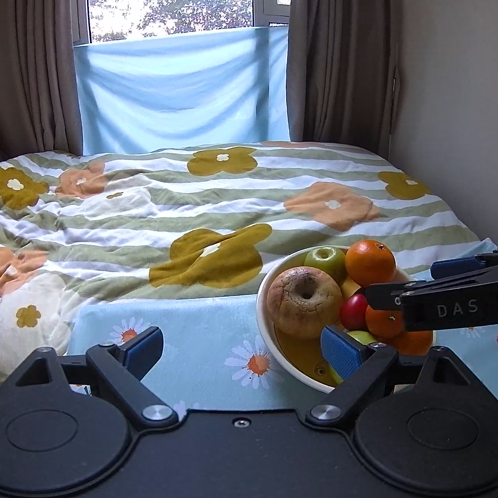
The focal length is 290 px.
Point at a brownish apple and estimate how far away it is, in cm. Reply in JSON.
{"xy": [304, 298], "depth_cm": 26.0}
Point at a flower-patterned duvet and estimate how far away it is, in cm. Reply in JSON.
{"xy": [43, 236], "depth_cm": 76.6}
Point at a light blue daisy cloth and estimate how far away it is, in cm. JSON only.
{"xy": [215, 364], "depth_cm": 27.5}
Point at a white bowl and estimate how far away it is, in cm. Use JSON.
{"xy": [270, 341], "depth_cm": 25.4}
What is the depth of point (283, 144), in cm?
118.7
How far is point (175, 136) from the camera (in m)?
1.387
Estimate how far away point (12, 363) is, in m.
0.439
